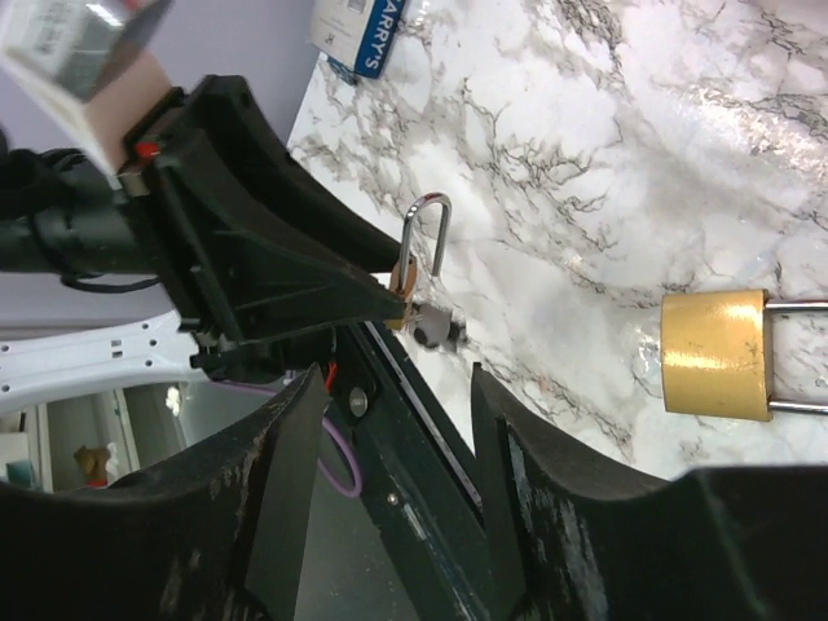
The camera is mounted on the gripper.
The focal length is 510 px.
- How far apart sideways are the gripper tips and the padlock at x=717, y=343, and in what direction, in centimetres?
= right: 16
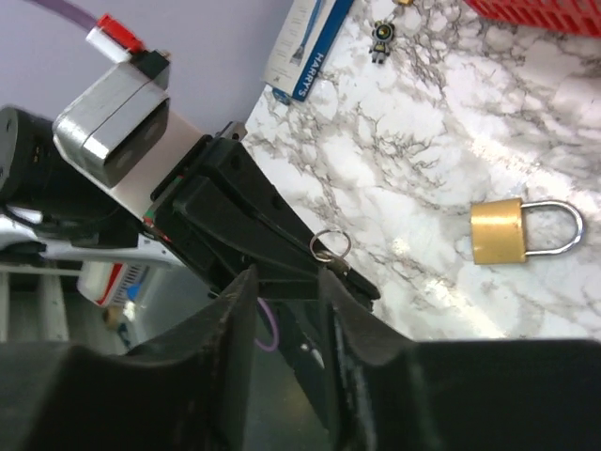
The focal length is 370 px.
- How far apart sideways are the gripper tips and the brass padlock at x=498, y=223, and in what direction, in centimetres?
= right: 21
